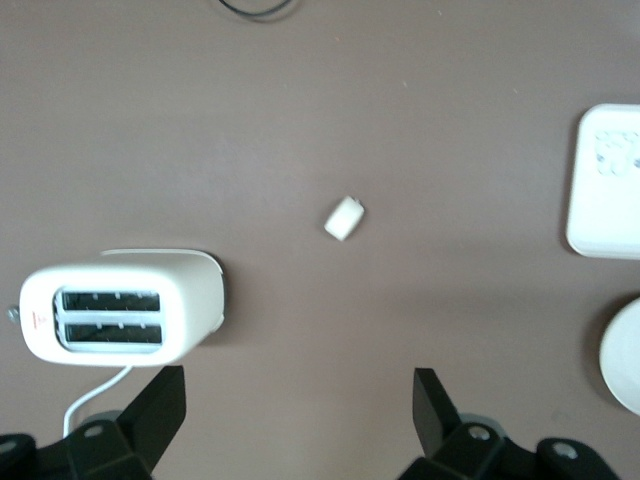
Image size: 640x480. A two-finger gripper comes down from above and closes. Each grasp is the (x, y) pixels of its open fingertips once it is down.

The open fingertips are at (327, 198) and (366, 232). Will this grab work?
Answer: Yes

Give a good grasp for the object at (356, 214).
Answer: [[330, 207], [359, 229]]

